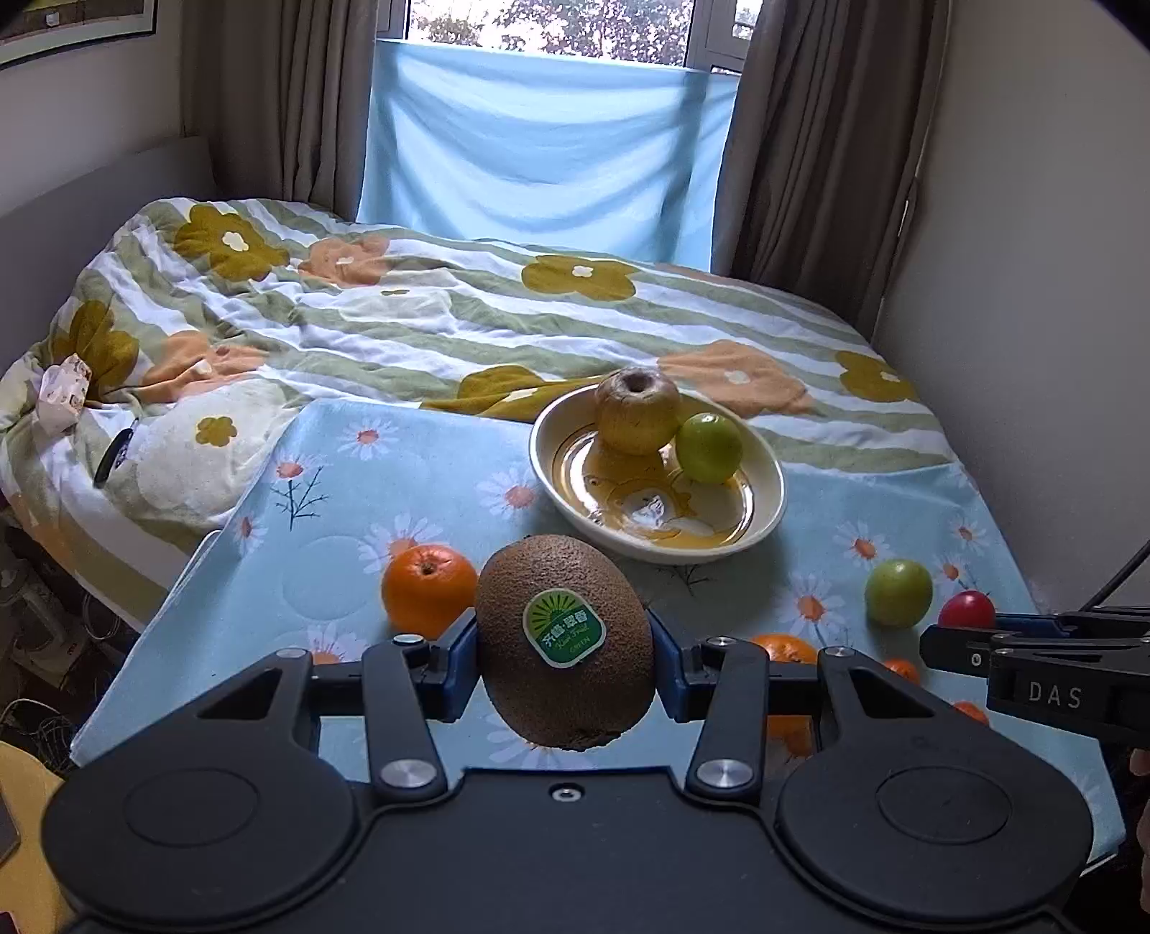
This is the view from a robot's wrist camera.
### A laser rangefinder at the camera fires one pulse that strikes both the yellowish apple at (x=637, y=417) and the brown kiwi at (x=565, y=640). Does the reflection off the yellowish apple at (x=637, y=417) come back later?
yes

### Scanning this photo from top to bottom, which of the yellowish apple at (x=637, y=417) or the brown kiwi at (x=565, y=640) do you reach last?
the brown kiwi

